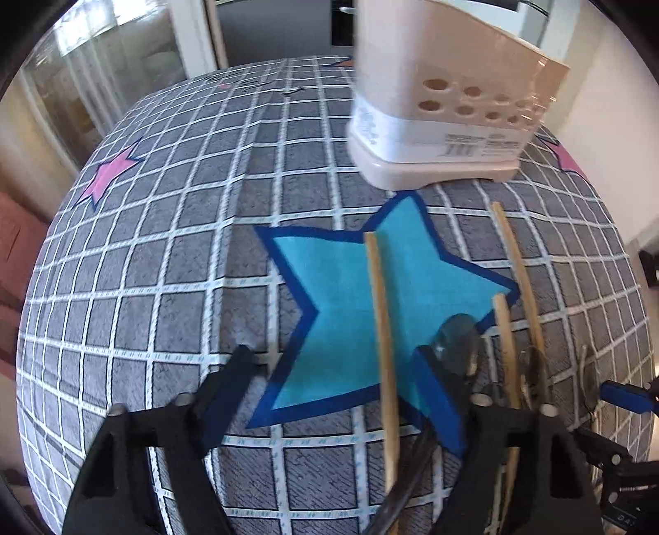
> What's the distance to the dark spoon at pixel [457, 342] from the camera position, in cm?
Close to 11.3 cm.
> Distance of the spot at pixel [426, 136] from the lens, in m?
Close to 0.128 m.
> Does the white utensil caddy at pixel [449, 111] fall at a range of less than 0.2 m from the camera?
Yes.
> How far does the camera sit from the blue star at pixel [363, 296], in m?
0.132 m, roughly.
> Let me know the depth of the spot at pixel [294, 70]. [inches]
11.0 in, roughly.
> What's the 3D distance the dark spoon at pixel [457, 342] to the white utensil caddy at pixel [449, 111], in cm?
Just about 12.7 cm.
